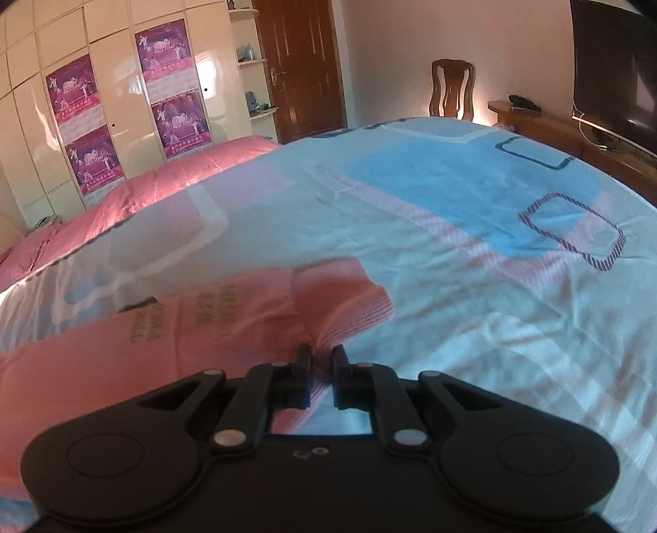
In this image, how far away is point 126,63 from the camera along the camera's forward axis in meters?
1.443

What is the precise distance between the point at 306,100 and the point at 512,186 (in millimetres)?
3115

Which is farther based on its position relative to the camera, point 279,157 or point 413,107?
point 413,107

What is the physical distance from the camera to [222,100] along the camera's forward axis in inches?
80.10

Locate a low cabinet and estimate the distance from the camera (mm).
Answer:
(554, 127), 1078 mm

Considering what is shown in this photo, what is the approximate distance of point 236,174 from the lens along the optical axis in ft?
1.236

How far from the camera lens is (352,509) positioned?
0.041 metres

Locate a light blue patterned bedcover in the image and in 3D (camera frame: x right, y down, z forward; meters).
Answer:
(452, 246), at (0.088, -0.025, 0.200)

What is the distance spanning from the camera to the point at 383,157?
339 millimetres

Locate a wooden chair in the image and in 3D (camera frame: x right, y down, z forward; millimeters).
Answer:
(452, 88), at (963, -1482, 1848)

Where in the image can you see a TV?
(612, 70)

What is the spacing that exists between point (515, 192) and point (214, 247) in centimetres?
29.8

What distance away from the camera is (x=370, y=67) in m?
2.503

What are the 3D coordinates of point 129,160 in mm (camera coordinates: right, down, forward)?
(-1509, -942, 1866)

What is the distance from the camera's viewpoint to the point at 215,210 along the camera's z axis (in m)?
0.309

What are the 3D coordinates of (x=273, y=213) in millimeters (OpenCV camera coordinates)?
(-48, -64, 278)

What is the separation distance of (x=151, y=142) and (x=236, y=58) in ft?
3.110

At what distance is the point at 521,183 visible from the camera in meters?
0.270

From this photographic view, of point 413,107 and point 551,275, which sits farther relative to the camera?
point 413,107

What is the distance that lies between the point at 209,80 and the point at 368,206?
95.15 inches

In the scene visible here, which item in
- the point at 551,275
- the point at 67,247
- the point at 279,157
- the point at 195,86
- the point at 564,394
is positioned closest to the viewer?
the point at 564,394
